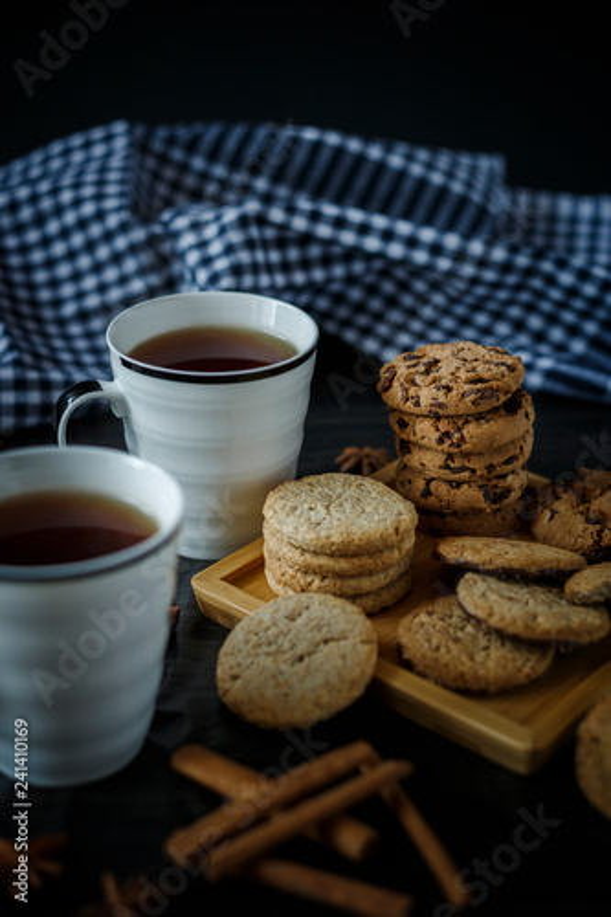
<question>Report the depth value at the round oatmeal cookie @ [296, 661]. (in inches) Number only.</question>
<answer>20.9</answer>
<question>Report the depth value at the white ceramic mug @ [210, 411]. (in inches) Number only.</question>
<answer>23.6</answer>
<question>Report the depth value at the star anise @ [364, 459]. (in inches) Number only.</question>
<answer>27.6</answer>
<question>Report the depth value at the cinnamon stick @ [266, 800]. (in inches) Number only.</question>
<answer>19.4</answer>
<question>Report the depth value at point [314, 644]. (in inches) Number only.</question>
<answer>21.1</answer>
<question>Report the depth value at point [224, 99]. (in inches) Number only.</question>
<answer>37.5</answer>
